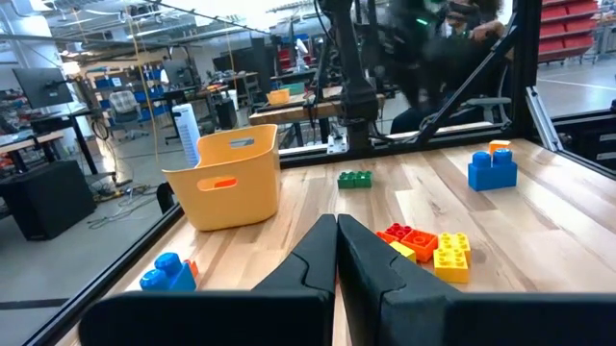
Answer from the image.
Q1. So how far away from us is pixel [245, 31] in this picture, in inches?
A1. 169.1 in

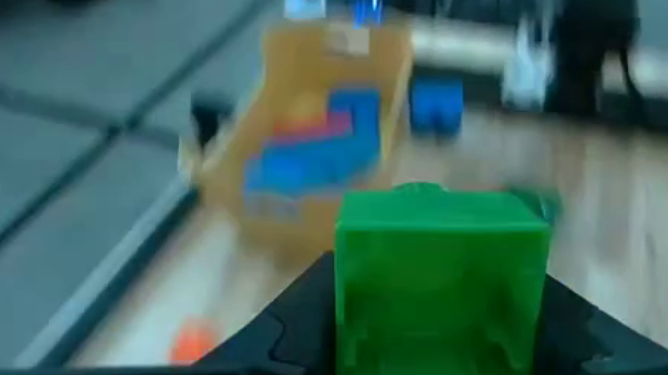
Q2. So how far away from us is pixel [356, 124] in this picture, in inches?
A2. 20.7 in

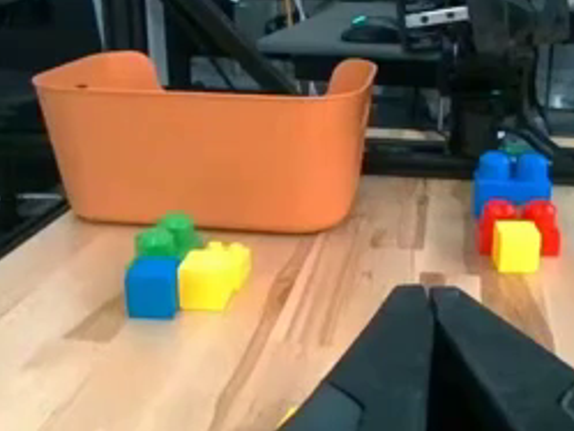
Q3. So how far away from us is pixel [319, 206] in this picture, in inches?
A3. 24.0 in

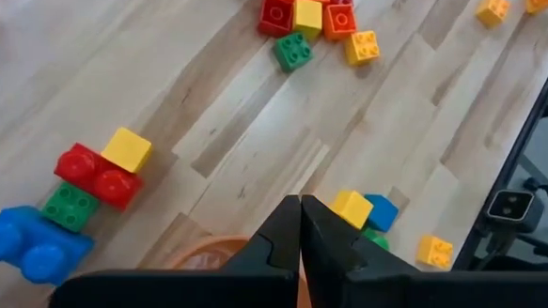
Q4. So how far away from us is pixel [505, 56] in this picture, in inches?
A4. 17.8 in

